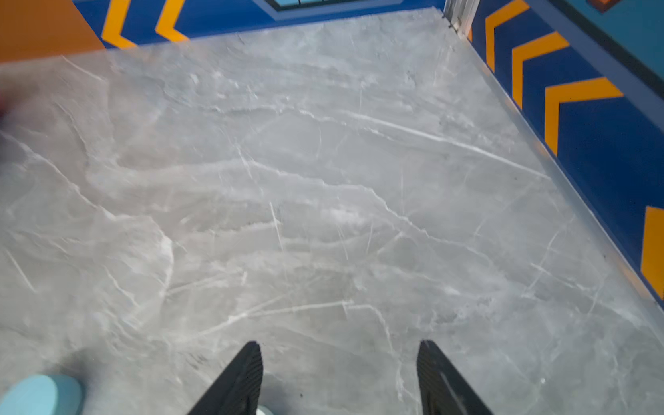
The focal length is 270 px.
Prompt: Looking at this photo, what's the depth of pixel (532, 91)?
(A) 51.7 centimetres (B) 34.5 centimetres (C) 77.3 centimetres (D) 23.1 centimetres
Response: B

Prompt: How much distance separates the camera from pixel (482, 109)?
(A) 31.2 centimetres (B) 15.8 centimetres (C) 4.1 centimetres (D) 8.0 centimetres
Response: A

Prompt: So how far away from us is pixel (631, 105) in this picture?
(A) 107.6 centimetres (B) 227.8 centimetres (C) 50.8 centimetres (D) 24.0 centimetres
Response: D

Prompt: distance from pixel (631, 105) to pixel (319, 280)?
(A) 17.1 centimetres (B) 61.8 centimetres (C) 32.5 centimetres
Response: C

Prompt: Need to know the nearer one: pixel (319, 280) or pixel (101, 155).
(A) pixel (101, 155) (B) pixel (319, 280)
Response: B

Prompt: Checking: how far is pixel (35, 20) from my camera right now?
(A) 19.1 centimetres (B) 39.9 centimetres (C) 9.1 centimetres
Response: B

